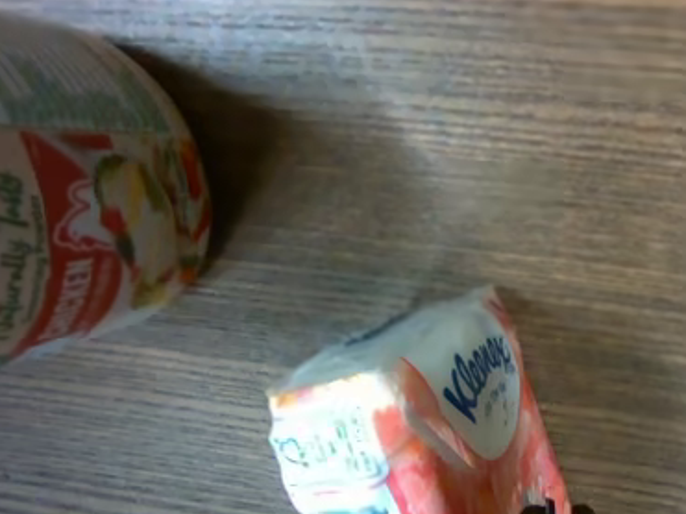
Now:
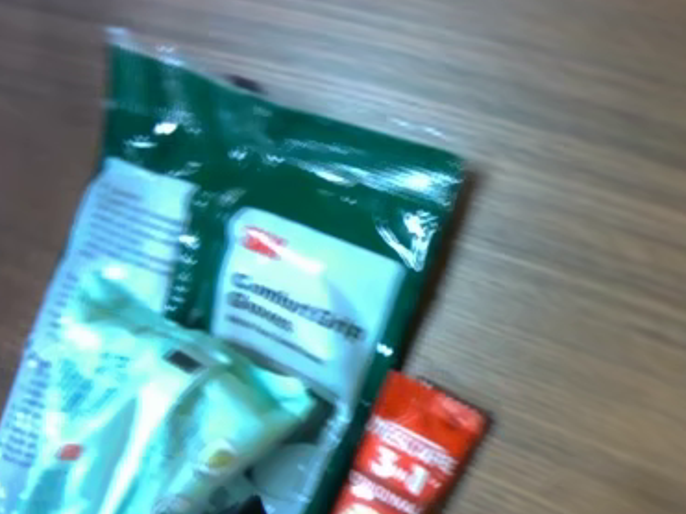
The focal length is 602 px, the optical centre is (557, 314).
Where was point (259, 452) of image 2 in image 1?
out of view
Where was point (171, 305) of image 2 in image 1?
out of view
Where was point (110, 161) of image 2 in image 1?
out of view
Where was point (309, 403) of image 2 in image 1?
out of view
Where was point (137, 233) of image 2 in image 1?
out of view
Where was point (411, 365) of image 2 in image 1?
out of view
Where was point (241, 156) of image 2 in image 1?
out of view
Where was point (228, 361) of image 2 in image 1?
out of view
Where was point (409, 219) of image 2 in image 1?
out of view
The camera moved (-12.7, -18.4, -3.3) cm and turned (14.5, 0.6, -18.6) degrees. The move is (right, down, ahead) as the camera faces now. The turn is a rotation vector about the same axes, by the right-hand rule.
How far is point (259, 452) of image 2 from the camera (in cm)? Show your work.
In image 1: out of view, so can't triangulate
Estimated depth ≈ 18.1 cm
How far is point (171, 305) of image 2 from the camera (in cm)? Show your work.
In image 1: out of view, so can't triangulate
Estimated depth ≈ 20.4 cm
